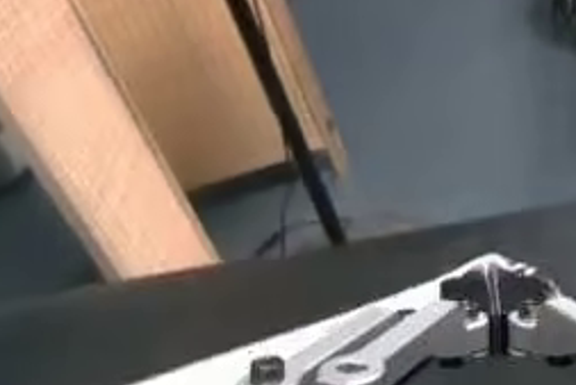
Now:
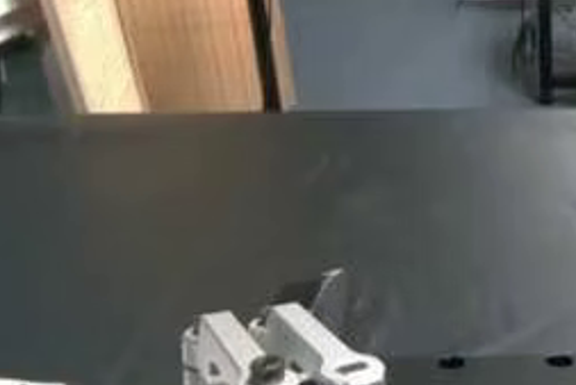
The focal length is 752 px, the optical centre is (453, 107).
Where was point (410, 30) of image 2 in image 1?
[444, 1]
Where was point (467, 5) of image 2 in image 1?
out of view
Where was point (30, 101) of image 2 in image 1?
hidden
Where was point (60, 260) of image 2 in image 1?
out of view
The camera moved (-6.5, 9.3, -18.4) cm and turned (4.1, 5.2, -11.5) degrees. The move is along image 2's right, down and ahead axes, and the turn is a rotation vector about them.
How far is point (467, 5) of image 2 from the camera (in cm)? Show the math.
In image 1: out of view, so can't triangulate
Estimated depth ≈ 352.6 cm
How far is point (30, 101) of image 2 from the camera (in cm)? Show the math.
In image 1: hidden, so can't triangulate
Estimated depth ≈ 260.3 cm
